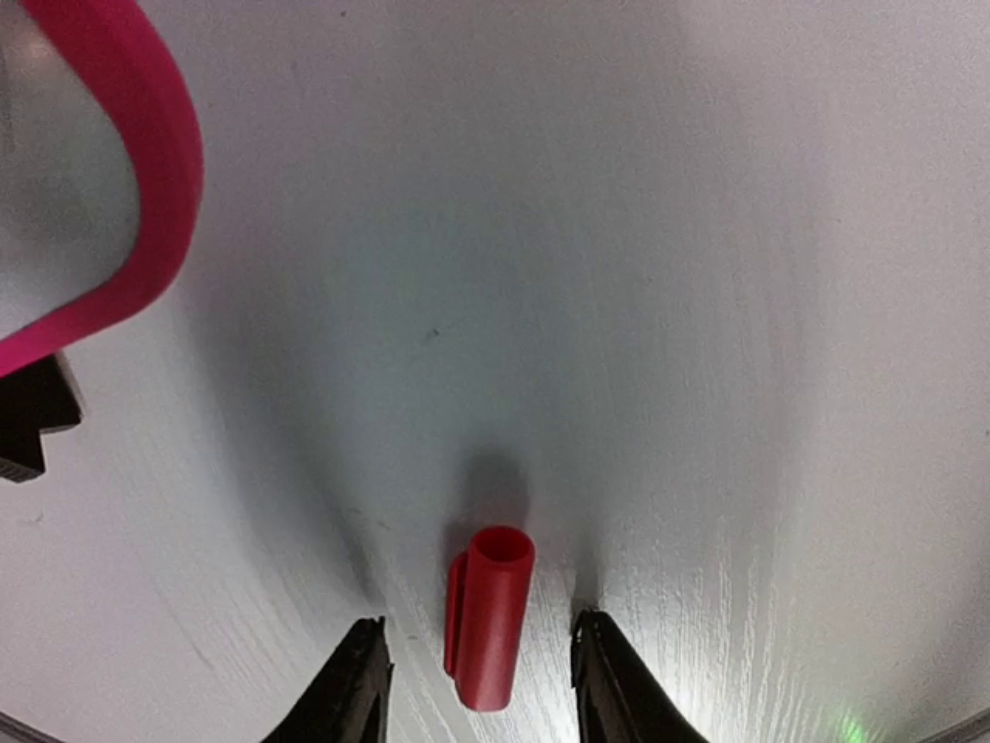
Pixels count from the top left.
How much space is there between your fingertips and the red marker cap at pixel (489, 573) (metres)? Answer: 0.021 m
